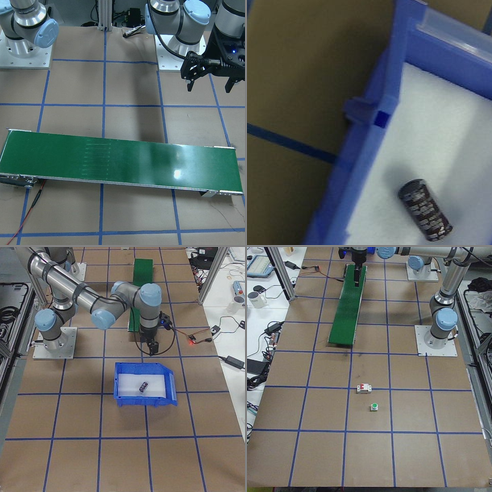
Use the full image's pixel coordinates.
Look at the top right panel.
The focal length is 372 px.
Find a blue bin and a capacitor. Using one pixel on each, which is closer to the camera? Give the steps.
Blue bin: at (374, 139), depth ≈ 25.7 cm
Capacitor: at (425, 209), depth ≈ 37.1 cm
Compare the depths: 25.7 < 37.1
Answer: blue bin
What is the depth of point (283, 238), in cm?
39.0
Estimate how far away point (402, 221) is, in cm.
39.4
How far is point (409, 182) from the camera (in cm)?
38.6
